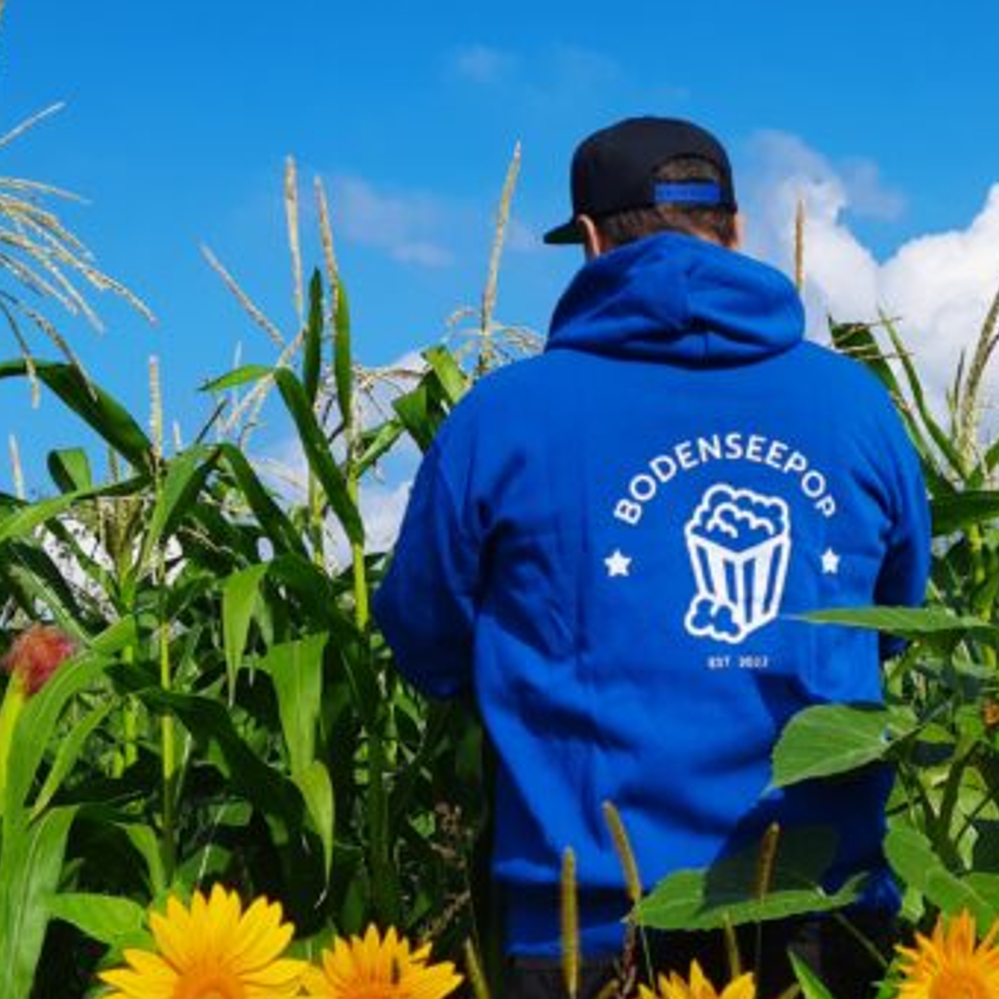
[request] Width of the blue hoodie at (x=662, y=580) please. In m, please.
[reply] 0.535
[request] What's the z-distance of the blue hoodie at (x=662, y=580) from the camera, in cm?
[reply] 232.6
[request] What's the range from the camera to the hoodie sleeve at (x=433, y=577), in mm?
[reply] 2370
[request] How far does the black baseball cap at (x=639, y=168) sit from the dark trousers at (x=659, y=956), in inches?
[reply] 35.7
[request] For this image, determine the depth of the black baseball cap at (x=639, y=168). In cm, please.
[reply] 263.3
